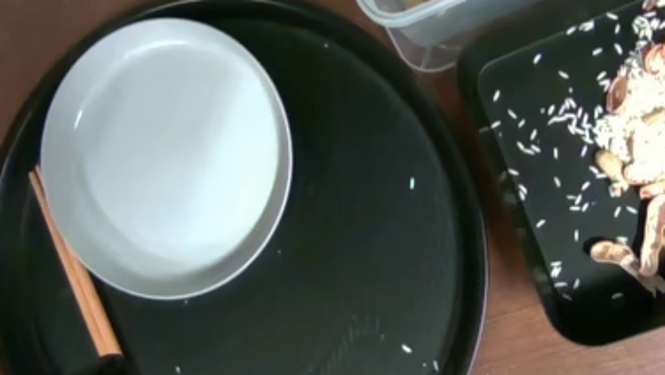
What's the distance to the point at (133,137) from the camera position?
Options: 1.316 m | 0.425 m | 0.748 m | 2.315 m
0.425 m

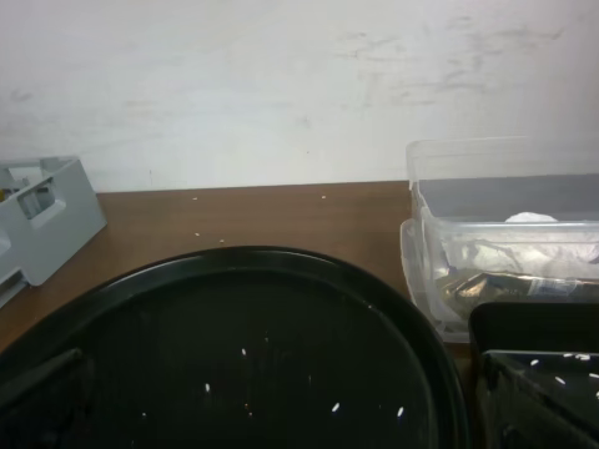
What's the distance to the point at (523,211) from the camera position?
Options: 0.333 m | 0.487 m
0.487 m

